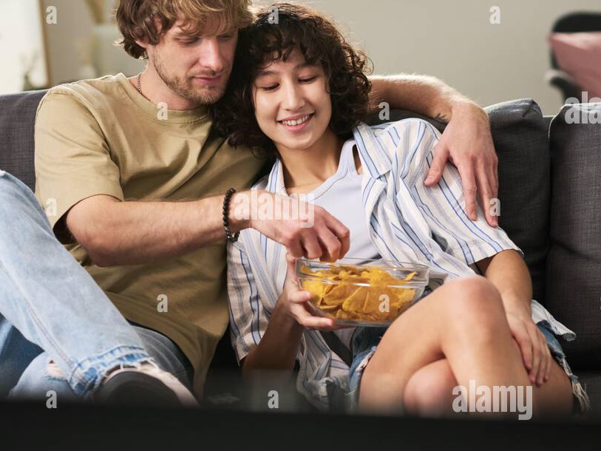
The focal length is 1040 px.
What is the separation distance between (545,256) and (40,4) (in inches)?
137

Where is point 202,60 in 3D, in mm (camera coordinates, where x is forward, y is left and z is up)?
(1765, 166, 278)

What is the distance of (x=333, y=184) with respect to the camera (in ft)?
5.84

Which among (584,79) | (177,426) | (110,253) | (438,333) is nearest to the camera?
(177,426)

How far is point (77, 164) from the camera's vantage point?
1.70 meters

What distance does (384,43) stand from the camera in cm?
502

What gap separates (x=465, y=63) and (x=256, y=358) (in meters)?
3.60

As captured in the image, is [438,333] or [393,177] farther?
[393,177]

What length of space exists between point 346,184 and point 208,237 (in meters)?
0.29

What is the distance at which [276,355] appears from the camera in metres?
1.67

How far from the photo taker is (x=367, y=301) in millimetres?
1465

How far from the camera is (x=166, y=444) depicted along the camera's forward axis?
0.92 metres

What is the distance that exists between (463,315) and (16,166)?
97 centimetres

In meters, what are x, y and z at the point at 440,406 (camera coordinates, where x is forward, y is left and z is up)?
(1.35, -0.18, -0.23)

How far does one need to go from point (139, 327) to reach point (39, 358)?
0.27 metres

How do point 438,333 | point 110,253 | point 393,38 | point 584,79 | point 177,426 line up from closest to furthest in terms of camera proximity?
point 177,426 → point 438,333 → point 110,253 → point 584,79 → point 393,38

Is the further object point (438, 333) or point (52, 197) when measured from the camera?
point (52, 197)

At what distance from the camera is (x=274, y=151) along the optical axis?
73.5 inches

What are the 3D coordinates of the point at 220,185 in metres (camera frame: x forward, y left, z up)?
(1.84, 0.14, 0.07)

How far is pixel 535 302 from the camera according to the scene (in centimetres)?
169

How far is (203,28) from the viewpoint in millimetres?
1754

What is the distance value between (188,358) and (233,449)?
30.9 inches

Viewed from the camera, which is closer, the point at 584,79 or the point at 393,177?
the point at 393,177
